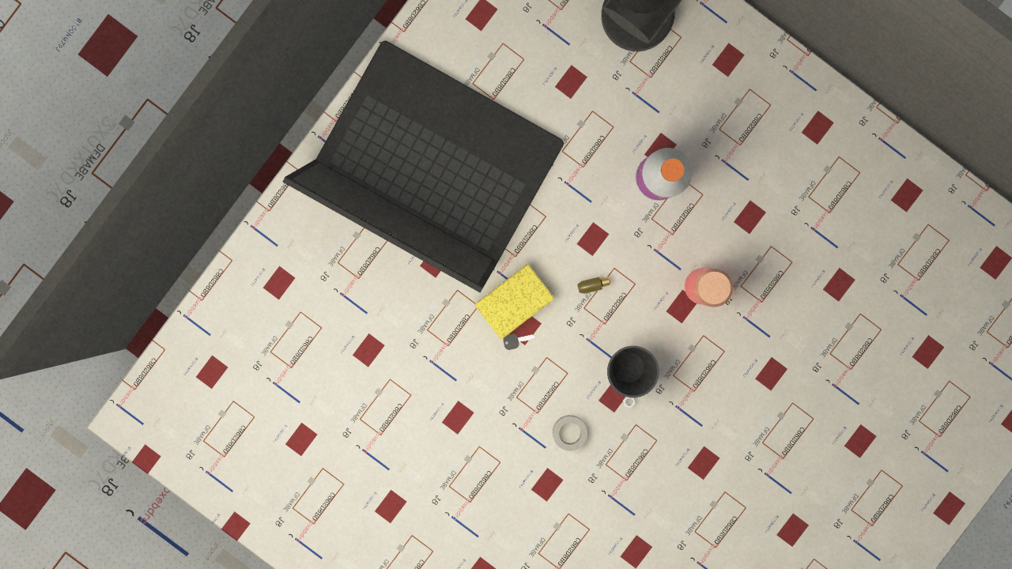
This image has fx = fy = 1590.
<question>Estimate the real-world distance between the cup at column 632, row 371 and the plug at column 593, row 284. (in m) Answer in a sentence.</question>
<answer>The direct distance between the cup at column 632, row 371 and the plug at column 593, row 284 works out to 0.14 meters.</answer>
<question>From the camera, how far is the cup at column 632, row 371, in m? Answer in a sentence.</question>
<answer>Measured from the camera, the cup at column 632, row 371 is 2.32 meters away.</answer>
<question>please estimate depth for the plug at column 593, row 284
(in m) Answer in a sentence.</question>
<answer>In camera coordinates, the plug at column 593, row 284 has a depth of 2.31 meters.</answer>
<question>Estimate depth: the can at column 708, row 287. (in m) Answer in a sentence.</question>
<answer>Looking through the camera, the can at column 708, row 287 is about 2.19 meters away.</answer>
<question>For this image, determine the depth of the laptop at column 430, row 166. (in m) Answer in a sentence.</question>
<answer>In camera coordinates, the laptop at column 430, row 166 has a depth of 2.31 meters.</answer>
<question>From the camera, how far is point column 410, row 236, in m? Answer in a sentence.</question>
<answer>The range from the camera to point column 410, row 236 is 2.18 meters.</answer>
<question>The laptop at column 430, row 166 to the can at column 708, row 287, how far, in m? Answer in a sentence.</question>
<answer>In the real scene, the laptop at column 430, row 166 and the can at column 708, row 287 are separated by 0.44 meters, point to point.</answer>
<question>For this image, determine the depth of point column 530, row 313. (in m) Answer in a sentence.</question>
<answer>In camera coordinates, point column 530, row 313 has a depth of 2.29 meters.</answer>
